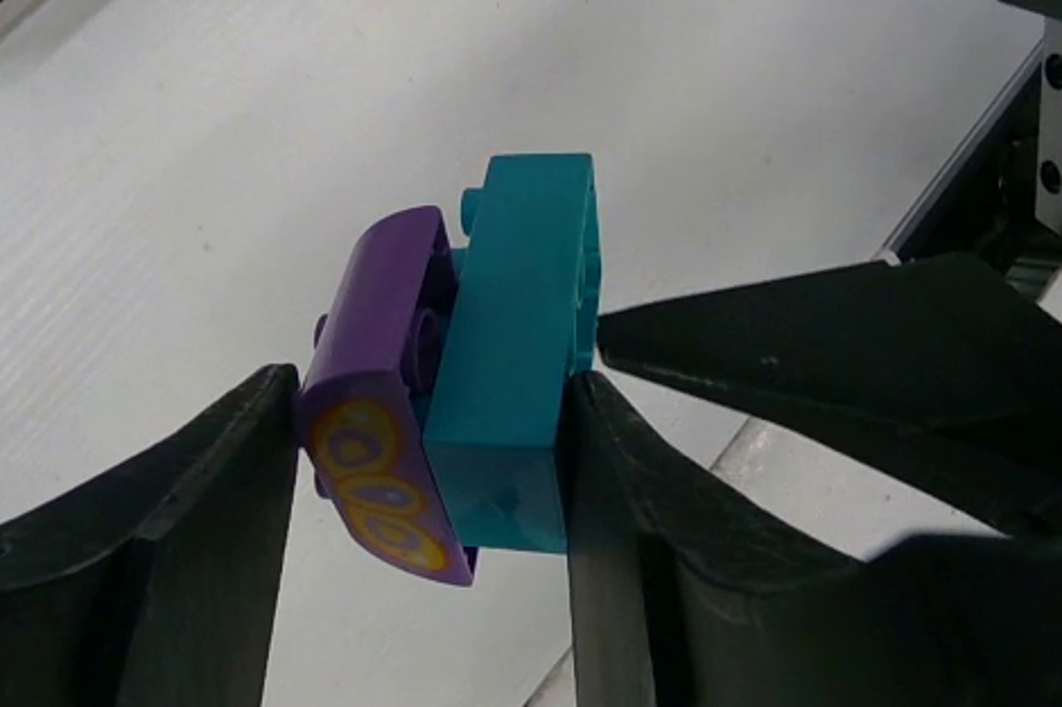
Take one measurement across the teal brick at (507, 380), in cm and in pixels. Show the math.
Physical span ≈ 6.9 cm
Opposite edges: (488, 548), (534, 155)
Apparent span = √((534 − 488)² + (548 − 155)²) = 396 px
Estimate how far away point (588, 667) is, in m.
0.11
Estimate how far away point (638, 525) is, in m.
0.08
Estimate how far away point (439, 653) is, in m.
0.40
